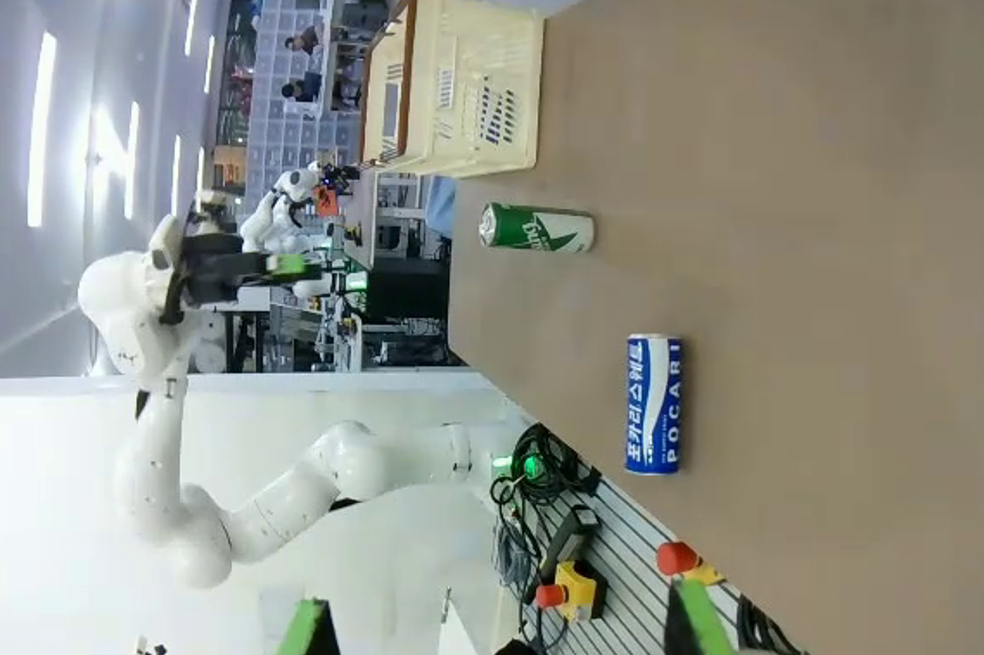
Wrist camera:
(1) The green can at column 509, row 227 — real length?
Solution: 5.5 inches
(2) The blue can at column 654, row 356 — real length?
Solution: 5.1 inches
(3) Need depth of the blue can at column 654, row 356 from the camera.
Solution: 22.1 inches
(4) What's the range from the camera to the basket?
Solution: 30.9 inches
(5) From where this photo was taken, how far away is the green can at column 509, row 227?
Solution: 28.0 inches
